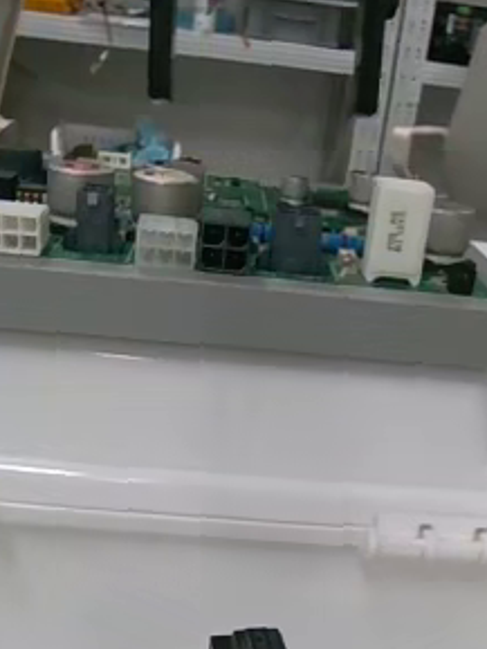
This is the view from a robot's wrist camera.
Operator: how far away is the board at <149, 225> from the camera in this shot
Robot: Approx. 21.7 centimeters
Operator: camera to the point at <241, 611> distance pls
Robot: Approx. 24.4 centimeters
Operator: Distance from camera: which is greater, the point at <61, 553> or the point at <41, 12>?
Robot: The point at <41, 12>
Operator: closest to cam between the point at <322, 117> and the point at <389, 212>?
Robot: The point at <389, 212>
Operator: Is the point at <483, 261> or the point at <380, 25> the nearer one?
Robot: The point at <483, 261>
